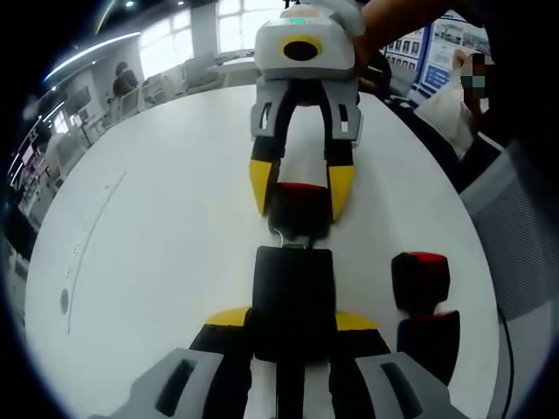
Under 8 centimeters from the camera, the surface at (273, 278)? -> No.
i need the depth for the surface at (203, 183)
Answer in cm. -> 20.1 centimeters.
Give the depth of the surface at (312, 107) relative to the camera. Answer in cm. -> Somewhere near 34.0 centimeters.
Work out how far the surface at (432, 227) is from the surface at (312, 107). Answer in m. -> roughly 0.331 meters
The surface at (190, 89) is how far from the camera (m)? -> Approximately 2.006 meters.
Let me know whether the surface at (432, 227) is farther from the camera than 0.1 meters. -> Yes.
